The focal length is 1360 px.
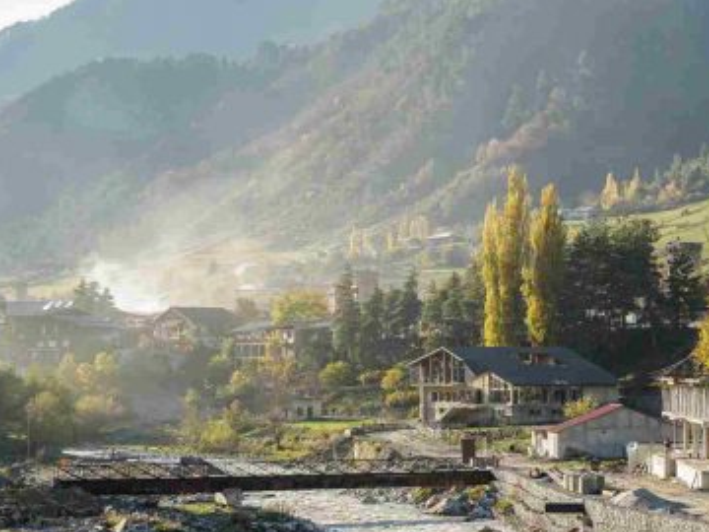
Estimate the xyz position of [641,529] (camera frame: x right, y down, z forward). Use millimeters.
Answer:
(10152, 9329, 47582)

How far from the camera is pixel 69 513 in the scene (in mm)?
60052

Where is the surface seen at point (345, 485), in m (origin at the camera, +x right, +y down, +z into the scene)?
(-0.44, 11.17, 69.27)

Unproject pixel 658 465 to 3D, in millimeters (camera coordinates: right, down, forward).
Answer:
(14950, 9833, 65996)

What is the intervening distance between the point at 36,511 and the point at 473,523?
20.4m

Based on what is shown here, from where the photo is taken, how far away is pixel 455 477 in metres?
71.9

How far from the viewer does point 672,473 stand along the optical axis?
211 ft

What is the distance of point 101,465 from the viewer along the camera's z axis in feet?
247

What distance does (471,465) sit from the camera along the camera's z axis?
253 feet

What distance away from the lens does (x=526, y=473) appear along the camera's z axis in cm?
6887

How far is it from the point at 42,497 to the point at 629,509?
87.3 ft

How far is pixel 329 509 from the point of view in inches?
2908

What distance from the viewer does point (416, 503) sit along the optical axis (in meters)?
74.1

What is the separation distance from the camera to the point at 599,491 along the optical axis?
59.5 metres
